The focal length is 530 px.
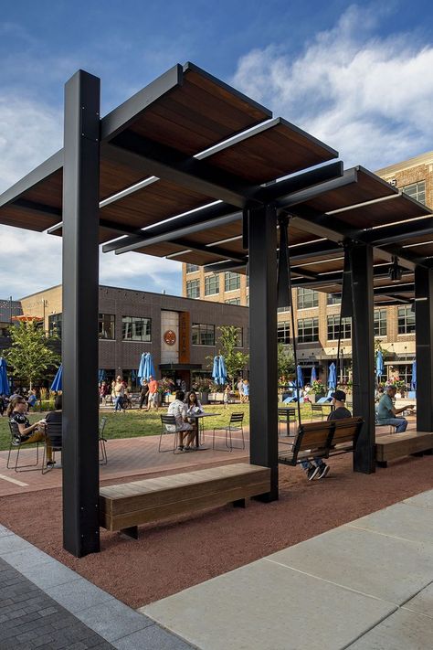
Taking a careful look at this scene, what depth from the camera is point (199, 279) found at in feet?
242

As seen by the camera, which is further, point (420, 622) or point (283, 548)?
point (283, 548)

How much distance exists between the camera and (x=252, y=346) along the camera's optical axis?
7.48 meters

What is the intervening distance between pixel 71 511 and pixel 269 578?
6.71ft

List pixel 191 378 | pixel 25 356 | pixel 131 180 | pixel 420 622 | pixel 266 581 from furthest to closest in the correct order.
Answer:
pixel 191 378 → pixel 25 356 → pixel 131 180 → pixel 266 581 → pixel 420 622

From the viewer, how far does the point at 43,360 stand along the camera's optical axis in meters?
32.8

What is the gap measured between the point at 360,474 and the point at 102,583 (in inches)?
235

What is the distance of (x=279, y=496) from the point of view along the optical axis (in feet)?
24.7

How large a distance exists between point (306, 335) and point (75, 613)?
5981 centimetres

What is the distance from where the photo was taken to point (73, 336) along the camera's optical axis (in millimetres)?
5328

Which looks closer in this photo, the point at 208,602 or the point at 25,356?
the point at 208,602

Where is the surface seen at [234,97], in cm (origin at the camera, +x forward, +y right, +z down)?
(509, 17, -217)

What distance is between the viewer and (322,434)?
8.23 metres

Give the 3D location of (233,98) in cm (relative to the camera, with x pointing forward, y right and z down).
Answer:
(511, 16, -217)

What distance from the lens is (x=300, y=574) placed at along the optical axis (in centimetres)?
460

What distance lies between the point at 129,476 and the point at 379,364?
27.5m

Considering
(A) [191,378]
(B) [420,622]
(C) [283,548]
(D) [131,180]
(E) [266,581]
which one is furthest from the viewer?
(A) [191,378]

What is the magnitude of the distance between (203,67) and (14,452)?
1040 cm

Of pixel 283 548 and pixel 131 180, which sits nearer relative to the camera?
pixel 283 548

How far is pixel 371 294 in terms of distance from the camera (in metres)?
9.45

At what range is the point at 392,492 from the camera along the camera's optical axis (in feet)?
25.9

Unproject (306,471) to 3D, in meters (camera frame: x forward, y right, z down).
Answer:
(9.19, 1.55, 2.52)

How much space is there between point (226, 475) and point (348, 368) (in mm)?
41185
